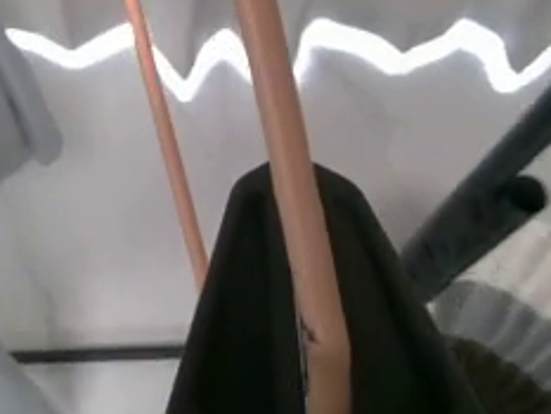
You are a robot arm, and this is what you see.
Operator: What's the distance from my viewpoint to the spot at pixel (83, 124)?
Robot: Close to 125.4cm.
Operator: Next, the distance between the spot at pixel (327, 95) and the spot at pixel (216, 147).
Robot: I get 23.5cm.
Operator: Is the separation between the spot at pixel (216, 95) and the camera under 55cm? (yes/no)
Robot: No
